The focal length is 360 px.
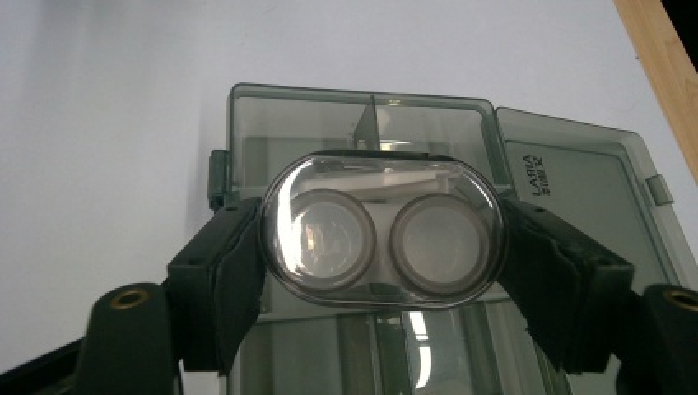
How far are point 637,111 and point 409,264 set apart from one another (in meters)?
0.294

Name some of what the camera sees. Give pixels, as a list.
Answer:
- clear oval case (382, 229)

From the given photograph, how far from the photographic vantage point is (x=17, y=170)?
16.3 centimetres

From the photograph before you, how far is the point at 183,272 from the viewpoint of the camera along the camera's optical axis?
0.063 meters

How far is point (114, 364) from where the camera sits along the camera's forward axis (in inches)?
1.91

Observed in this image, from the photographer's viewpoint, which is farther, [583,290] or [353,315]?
[353,315]

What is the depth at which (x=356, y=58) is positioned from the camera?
0.754ft

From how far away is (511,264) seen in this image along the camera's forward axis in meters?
0.086

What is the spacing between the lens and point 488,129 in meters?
0.185

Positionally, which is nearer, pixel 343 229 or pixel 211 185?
pixel 343 229

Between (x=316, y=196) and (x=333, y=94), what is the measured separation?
9.6 centimetres

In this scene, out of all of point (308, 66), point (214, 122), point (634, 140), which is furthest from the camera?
point (634, 140)

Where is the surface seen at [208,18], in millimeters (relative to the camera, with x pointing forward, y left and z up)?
(215, 85, 108)

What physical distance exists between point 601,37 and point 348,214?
1.073 ft

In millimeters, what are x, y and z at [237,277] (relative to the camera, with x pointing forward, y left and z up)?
(74, 23, -16)

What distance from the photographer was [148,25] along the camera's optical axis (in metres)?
0.204

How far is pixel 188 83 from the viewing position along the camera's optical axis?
0.197m

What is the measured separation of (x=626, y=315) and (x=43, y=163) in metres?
0.222
